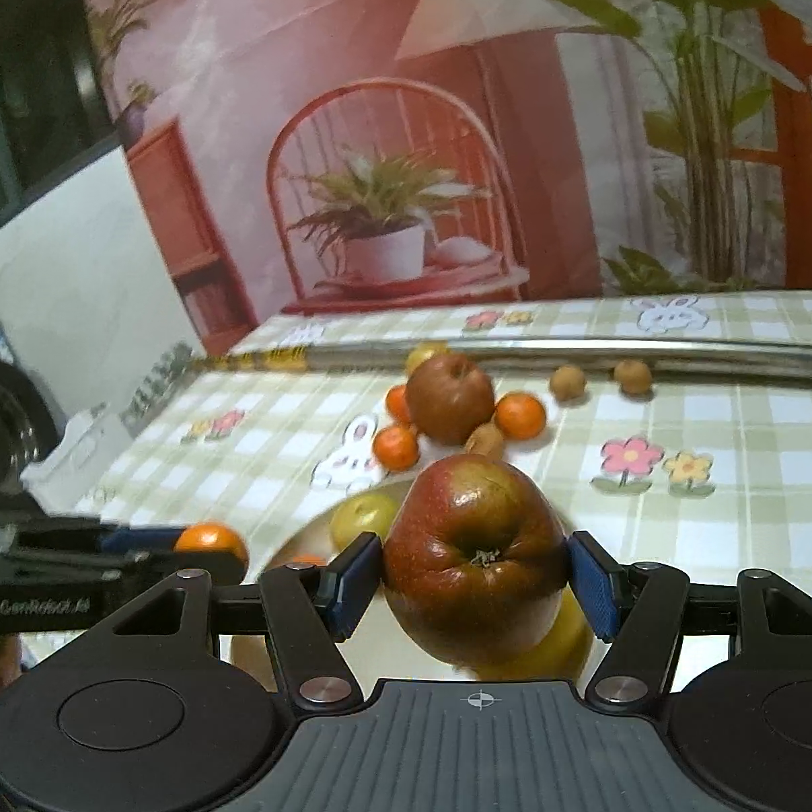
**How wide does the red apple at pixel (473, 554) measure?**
51 mm

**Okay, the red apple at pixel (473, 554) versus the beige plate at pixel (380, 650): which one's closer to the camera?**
The red apple

